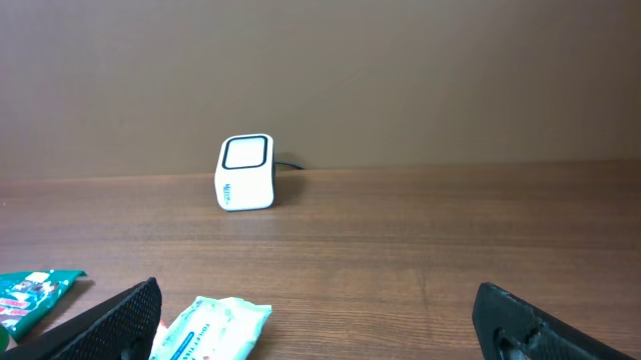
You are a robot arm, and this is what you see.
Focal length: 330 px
How close are the fingertips to the white barcode scanner at x=245, y=170, distance-wise? Answer in a sentence.
That's about 0.431 m.
